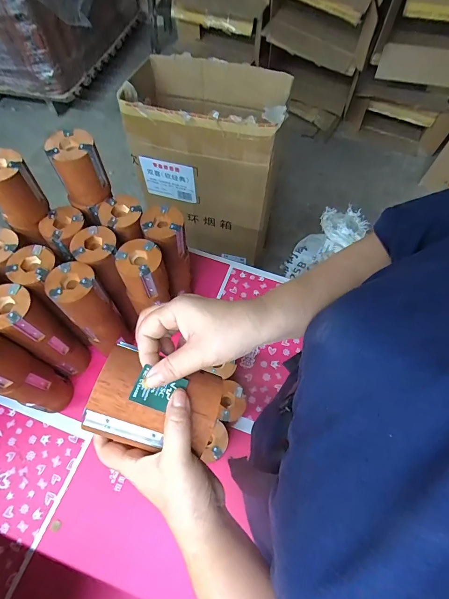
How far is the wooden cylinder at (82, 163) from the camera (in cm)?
57.4
